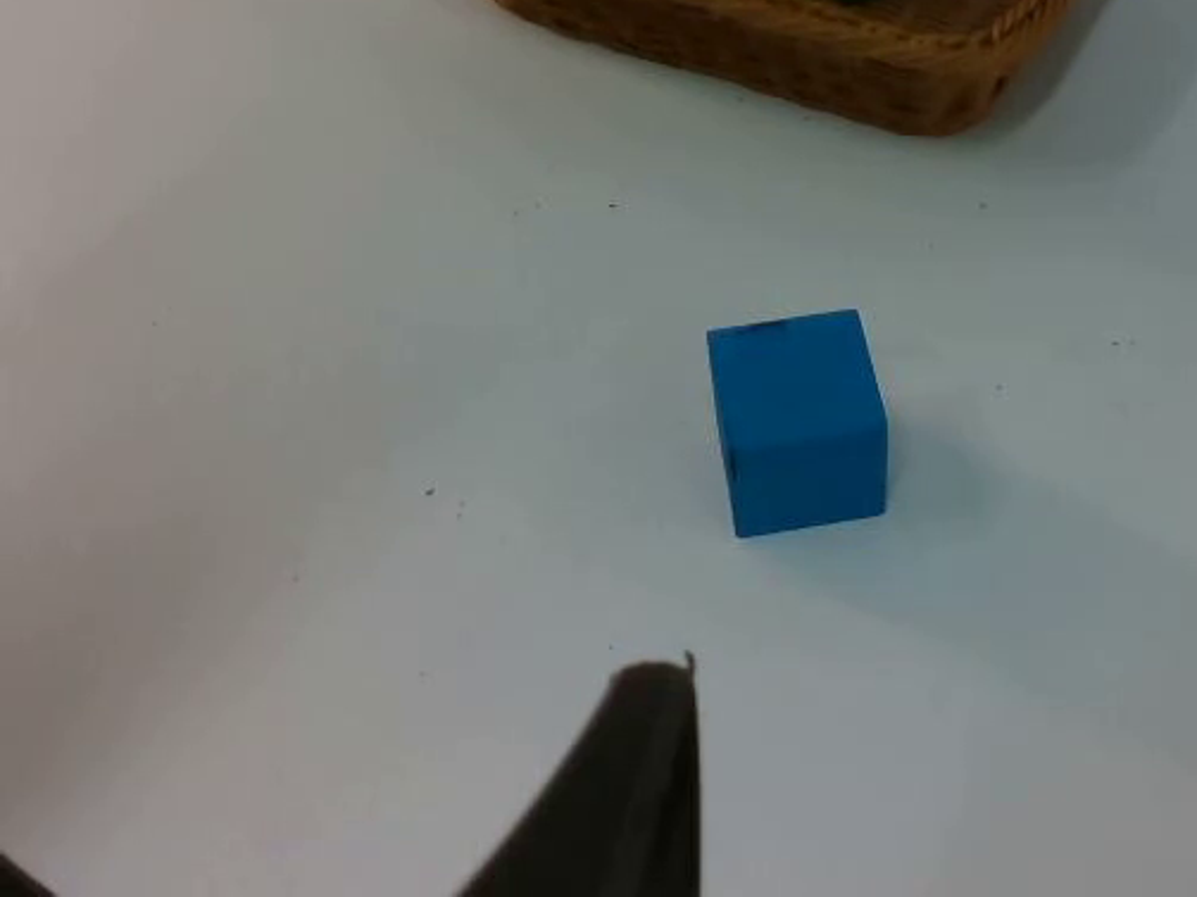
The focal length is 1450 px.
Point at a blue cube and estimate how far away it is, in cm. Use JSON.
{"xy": [800, 410], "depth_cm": 43.8}
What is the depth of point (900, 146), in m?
0.588
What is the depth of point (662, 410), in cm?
50.4
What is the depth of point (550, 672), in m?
0.439
